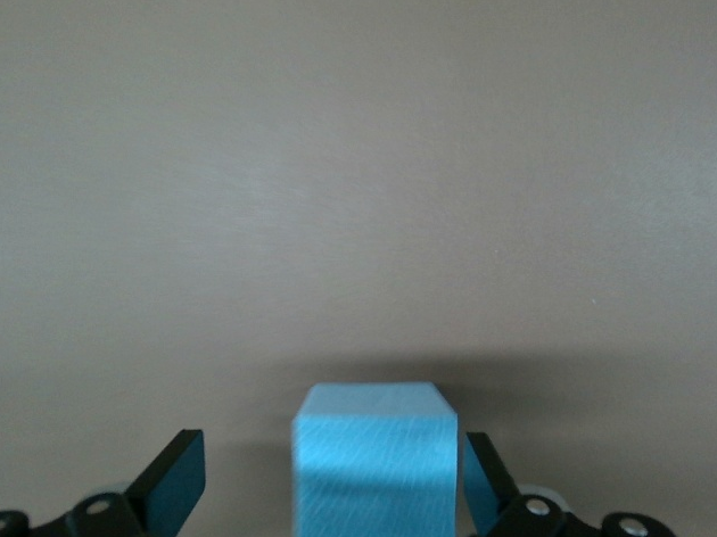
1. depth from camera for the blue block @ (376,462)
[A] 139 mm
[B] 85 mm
A
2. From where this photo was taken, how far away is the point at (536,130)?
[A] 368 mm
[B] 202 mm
B
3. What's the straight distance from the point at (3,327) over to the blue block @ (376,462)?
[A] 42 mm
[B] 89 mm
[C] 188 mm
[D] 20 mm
C
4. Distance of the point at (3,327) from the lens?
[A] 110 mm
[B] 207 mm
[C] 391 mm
B
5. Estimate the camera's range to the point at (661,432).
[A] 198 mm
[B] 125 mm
A
